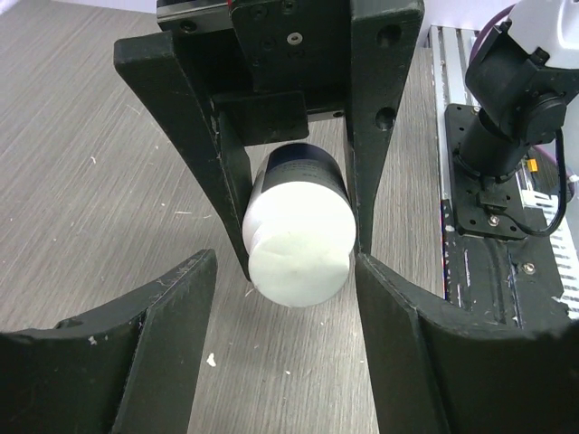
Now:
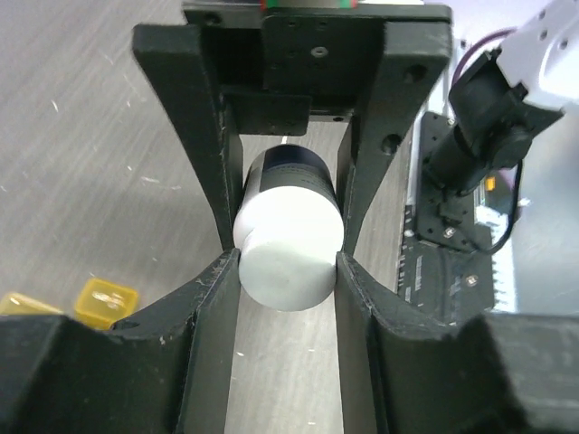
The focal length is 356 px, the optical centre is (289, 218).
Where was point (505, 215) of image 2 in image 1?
[556, 195]
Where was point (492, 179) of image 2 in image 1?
[533, 160]
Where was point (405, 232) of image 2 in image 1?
[445, 228]
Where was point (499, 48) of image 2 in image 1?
[509, 20]
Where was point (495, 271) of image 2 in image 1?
[557, 255]
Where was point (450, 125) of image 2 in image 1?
[477, 112]
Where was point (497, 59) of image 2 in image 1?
[508, 31]
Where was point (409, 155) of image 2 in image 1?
[437, 150]
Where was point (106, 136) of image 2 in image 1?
[140, 179]
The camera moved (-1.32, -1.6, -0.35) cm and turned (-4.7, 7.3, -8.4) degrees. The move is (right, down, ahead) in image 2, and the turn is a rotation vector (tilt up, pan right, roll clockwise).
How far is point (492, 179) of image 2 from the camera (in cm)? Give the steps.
In image 1: (533, 160)
Lens distortion: small
Without the rotation = (533, 160) rotated by (4.7, -7.3, 8.4) degrees = (481, 166)
Shift in y = 166 − 179 = -13 px
Pixels from centre = 166 − 218 = -52 px
Depth = (focal length × move down − pixels from centre × move ahead) ÷ shift = (356 × (-1.6) − (-52) × (-0.35)) ÷ (-13) = (-569.6 − 18.2) ÷ (-13) = -587.8 ÷ (-13) = 45.2 cm
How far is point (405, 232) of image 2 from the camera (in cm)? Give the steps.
In image 1: (445, 228)
Lens distortion: small
Without the rotation = (445, 228) rotated by (4.7, -7.3, 8.4) degrees = (393, 217)
Shift in y = 217 − 232 = -15 px
Pixels from centre = 217 − 218 = -1 px
Depth = (focal length × move down − pixels from centre × move ahead) ÷ shift = (356 × (-1.6) − (-1) × (-0.35)) ÷ (-15) = (-569.6 − 0.35) ÷ (-15) = -569.95 ÷ (-15) = 38.0 cm
